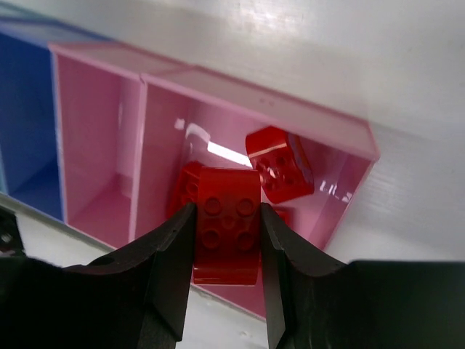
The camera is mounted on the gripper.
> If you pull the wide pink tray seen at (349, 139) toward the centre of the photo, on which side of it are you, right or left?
Left
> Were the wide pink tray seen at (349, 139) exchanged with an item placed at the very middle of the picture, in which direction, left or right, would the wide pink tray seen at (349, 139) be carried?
Left
